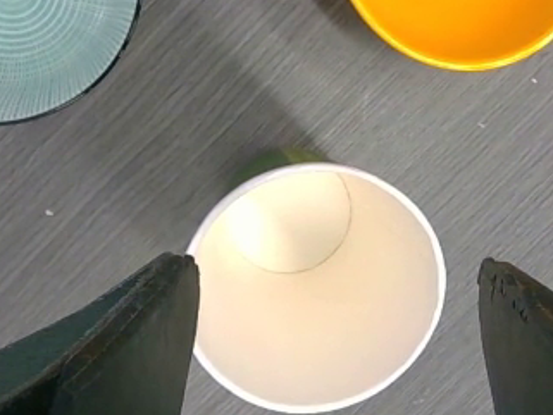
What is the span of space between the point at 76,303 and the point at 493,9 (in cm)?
23.5

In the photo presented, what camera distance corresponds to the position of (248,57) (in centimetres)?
31.2

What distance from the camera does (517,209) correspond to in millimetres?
340

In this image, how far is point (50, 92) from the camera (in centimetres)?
26.4

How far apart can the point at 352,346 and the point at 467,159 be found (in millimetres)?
126

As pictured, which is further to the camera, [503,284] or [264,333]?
[264,333]

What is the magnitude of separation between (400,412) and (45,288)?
192mm

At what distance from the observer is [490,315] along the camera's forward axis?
134 mm

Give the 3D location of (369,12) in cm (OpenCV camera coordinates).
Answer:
(3.6, -7.4, 25.4)

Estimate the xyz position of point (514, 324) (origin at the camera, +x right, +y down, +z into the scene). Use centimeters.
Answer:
(4.2, 2.1, 11.5)

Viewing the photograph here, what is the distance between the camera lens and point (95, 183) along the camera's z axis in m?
0.32

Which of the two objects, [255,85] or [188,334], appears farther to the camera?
[255,85]

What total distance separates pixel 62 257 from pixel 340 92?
15.1cm

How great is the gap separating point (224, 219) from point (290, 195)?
0.03 metres

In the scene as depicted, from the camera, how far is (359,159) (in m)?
0.33

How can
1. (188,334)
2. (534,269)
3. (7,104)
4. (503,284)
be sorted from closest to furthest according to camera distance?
(503,284) < (188,334) < (7,104) < (534,269)

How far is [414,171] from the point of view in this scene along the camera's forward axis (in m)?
0.33

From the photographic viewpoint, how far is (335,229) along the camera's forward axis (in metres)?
0.33

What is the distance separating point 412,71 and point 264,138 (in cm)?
7.8

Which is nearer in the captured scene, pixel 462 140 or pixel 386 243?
pixel 386 243

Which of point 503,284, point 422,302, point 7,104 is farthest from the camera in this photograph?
point 7,104

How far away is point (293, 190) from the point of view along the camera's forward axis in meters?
0.32

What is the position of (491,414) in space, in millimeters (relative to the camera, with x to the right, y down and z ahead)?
(120, 115, 369)
